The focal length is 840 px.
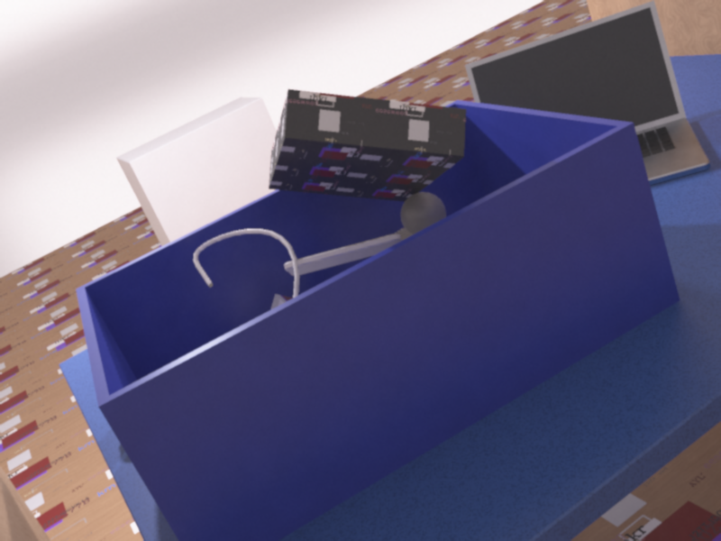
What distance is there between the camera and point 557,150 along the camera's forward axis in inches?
40.23

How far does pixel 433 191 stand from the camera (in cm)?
124.8

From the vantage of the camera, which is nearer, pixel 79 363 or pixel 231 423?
pixel 231 423

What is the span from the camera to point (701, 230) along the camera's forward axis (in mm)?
1083

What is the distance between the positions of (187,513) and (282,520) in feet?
0.318

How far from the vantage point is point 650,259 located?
92.8cm

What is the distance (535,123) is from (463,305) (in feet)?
0.996

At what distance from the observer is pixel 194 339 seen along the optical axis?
1.171 meters

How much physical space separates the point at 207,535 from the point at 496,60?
1.018 metres

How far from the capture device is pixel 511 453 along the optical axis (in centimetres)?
83.0

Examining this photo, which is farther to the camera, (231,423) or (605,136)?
(605,136)

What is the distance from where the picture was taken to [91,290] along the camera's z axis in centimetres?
110.5

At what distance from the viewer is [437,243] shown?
0.829 meters

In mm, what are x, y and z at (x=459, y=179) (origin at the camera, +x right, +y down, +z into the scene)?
(148, -135, 1258)

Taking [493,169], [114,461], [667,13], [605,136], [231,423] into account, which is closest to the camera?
[231,423]

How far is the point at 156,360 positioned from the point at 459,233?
52.4 cm

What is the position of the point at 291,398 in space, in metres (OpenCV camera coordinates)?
(-0.067, 0.123, 0.813)
